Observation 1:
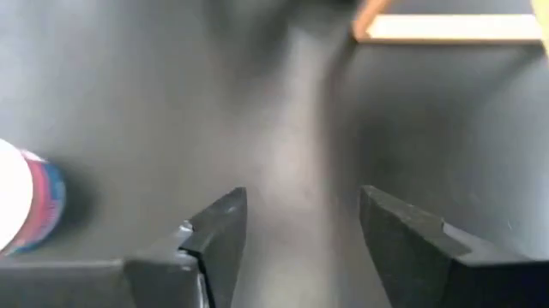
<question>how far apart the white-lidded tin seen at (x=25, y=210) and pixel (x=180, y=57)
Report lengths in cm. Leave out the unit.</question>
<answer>16.0</answer>
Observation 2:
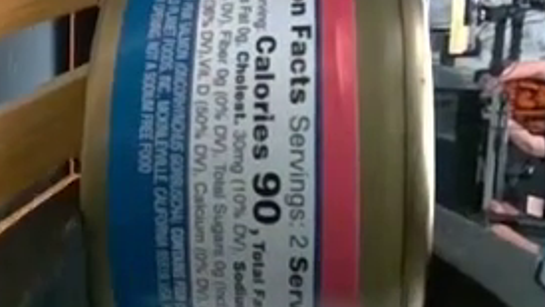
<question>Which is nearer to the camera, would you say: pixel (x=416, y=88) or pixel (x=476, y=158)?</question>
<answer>pixel (x=416, y=88)</answer>
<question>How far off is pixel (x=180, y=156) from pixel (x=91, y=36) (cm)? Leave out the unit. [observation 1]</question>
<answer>13.4</answer>
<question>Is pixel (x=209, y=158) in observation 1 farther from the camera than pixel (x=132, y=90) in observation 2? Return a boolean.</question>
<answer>True</answer>
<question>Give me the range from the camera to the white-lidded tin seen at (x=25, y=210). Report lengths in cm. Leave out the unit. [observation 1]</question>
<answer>17.0</answer>
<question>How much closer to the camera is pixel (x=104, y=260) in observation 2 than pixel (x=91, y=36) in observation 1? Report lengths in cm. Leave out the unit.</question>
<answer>15.4</answer>
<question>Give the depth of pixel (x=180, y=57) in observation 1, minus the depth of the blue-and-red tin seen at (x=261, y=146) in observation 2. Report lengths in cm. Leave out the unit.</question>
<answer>16.7</answer>
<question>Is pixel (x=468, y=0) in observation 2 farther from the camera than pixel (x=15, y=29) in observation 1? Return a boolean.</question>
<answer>True</answer>
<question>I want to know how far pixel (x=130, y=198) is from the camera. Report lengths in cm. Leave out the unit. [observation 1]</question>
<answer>21.9</answer>
